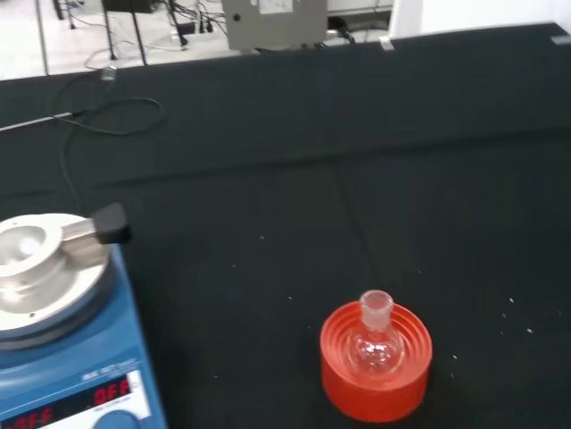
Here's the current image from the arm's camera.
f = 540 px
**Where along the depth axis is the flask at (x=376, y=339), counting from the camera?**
0.459 m.

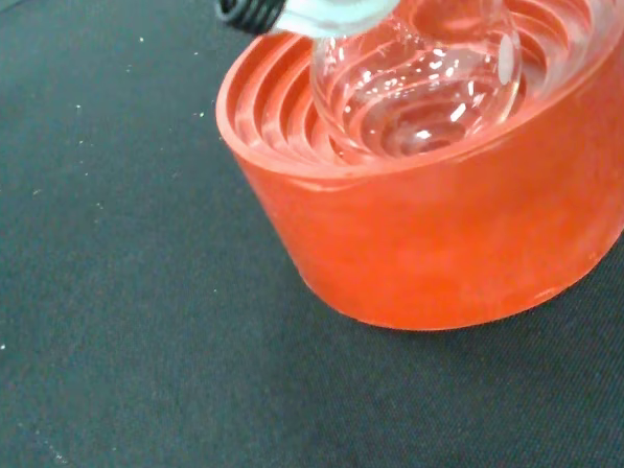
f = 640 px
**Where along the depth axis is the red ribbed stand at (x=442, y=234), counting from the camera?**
0.126 m.

